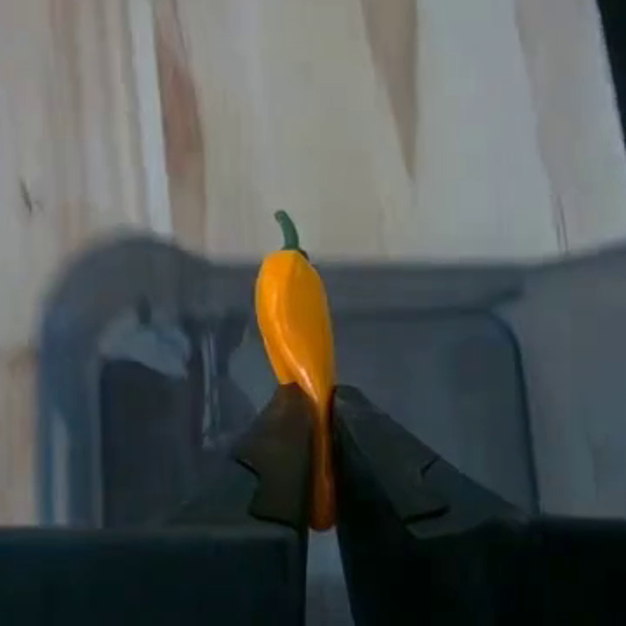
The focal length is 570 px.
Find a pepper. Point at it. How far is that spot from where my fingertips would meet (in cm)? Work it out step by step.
Where the fingertips would meet: pixel (320, 416), depth ≈ 11.0 cm
Pepper: pixel (293, 312), depth ≈ 10.7 cm
Ahead = object depth - fingertip depth = 10.7 - 11.0 = -0.3 cm
Right of the fingertips ≈ -0.5 cm
Down from the fingertips ≈ -2.0 cm
Distance = √(ahead² + right² + down²) = √((-0.3)² + (-0.5)² + (-2.0)²) = 2.1 cm
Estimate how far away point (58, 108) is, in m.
0.210
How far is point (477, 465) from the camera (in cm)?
23.1
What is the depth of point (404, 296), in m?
0.234
